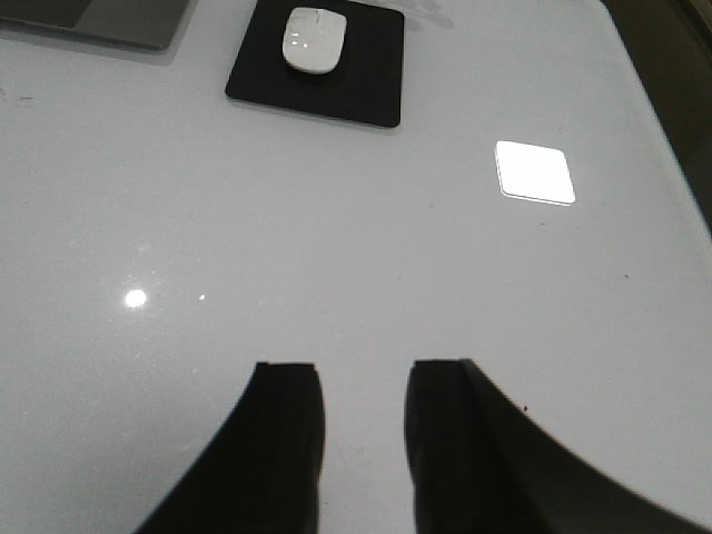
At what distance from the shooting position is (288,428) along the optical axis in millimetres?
84

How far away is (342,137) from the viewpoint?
495 mm

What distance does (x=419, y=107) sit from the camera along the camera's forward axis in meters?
0.541

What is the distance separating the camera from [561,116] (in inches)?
22.43

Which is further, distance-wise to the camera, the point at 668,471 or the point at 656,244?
the point at 656,244

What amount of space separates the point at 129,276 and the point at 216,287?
58 millimetres

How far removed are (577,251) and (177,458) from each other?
34.3 cm

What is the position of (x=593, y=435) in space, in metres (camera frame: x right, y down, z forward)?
(0.158, 0.119, 0.362)

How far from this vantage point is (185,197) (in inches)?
16.71

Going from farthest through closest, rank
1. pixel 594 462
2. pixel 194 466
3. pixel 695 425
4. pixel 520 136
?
pixel 520 136
pixel 695 425
pixel 594 462
pixel 194 466

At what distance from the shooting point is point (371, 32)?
23.72 inches

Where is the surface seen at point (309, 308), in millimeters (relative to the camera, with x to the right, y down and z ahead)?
(-30, 38, 383)

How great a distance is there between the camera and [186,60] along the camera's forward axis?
524 millimetres

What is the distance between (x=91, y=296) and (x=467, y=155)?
337mm

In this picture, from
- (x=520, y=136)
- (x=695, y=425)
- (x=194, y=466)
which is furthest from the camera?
(x=520, y=136)

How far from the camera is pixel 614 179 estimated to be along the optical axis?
523mm

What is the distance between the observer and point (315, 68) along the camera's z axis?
52.4cm

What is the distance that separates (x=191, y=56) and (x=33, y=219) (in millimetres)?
227

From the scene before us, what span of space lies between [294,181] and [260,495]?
1.296 ft

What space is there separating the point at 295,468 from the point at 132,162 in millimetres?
410

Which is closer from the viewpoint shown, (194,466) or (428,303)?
(194,466)

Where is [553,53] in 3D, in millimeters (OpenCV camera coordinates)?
(234, -233, 642)
